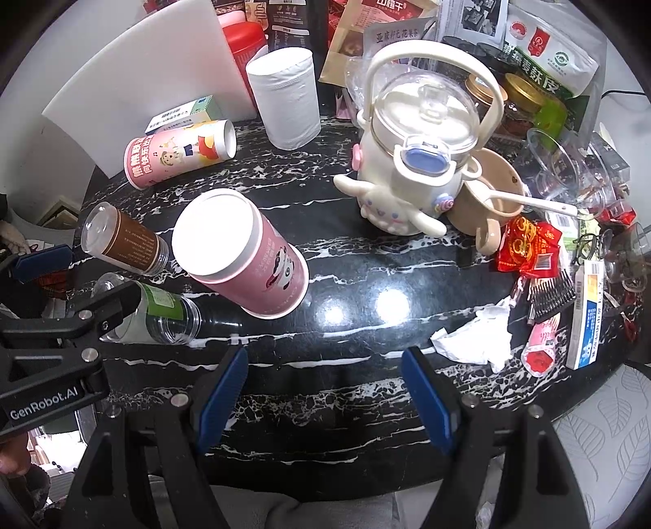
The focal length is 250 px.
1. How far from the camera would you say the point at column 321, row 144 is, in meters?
0.318m or so.
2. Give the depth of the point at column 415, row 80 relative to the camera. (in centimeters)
The point at column 415, row 80 sits about 13.6cm away.
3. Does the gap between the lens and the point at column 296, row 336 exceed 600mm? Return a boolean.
False
